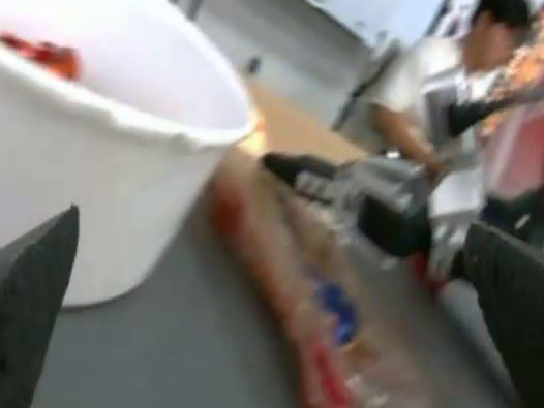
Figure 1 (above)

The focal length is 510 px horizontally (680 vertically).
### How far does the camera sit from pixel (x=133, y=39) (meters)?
0.348 m.

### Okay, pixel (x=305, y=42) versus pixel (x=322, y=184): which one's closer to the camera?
Pixel (x=322, y=184).

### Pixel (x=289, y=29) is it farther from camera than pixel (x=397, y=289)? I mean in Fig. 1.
Yes.

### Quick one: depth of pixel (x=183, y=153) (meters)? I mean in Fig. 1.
0.225 m.

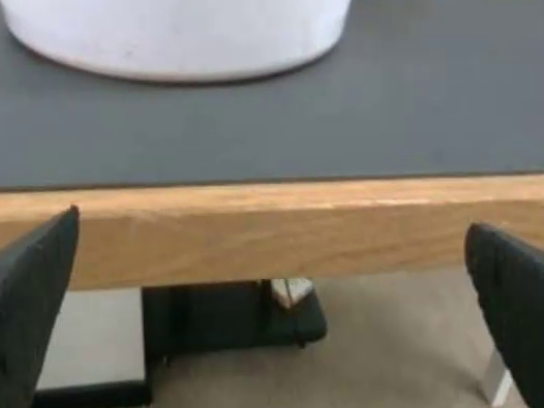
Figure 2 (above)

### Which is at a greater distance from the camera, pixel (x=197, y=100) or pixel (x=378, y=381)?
Pixel (x=378, y=381).

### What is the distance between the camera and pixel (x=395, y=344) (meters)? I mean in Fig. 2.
1.295 m.

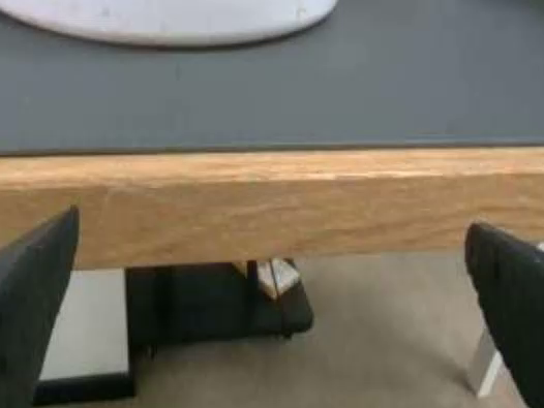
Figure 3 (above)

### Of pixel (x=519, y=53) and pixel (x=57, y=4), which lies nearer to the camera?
Pixel (x=57, y=4).

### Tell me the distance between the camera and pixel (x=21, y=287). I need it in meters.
0.094 m.

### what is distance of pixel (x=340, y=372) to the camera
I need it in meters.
1.177 m.

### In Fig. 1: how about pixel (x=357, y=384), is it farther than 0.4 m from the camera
No.

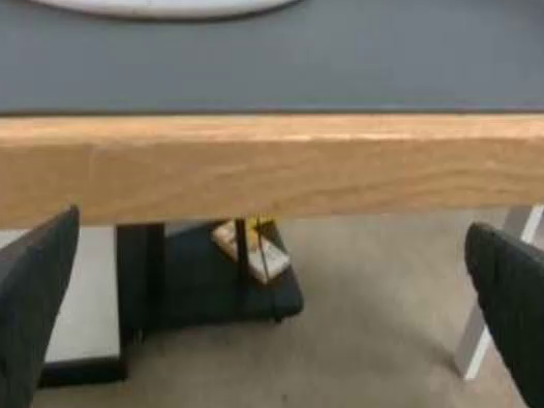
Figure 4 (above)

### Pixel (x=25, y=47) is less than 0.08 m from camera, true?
No.

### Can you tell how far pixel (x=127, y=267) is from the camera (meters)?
1.239 m.

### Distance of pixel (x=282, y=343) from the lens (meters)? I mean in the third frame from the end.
1.242 m.

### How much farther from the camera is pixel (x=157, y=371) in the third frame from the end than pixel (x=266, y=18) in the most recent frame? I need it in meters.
0.906 m.

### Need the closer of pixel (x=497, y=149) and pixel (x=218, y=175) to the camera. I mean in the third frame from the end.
Pixel (x=218, y=175).

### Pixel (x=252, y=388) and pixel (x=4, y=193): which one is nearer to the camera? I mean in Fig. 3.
Pixel (x=4, y=193).

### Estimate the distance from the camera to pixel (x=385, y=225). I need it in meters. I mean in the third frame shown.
0.171 m.

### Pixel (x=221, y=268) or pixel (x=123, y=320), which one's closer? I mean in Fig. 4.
Pixel (x=123, y=320).

